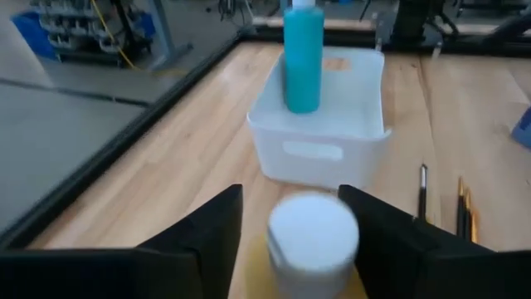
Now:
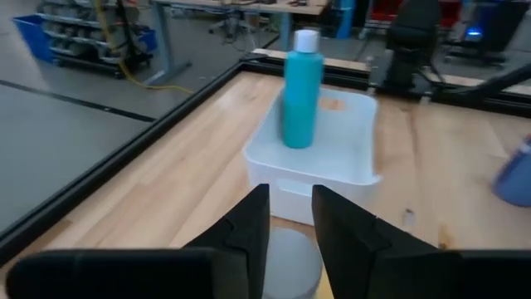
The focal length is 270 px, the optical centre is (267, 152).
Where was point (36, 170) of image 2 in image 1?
[54, 165]
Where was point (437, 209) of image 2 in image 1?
[454, 162]
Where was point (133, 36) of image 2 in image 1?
[130, 23]
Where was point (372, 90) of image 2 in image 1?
[379, 46]
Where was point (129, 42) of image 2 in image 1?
[127, 29]
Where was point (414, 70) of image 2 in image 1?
[424, 21]
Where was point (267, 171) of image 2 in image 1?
[273, 134]
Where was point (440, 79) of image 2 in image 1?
[452, 28]
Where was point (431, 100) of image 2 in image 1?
[442, 52]
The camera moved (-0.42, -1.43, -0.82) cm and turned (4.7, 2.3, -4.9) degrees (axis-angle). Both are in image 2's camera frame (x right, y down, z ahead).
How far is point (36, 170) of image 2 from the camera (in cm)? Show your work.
In image 1: (54, 165)
Lens distortion: small
Corrected for the turn = (54, 165) rotated by (-4.7, -2.3, 4.9) degrees = (33, 169)
Disparity in x = 33 - 36 = -3 px, too small to triangulate
Depth by eye ≈ 158.2 cm
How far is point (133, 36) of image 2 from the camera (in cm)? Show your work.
In image 1: (130, 23)
Lens distortion: small
Corrected for the turn = (130, 23) rotated by (-4.7, -2.3, 4.9) degrees = (132, 36)
Disparity in x = 132 - 133 = -1 px, too small to triangulate
Depth by eye ≈ 274.1 cm
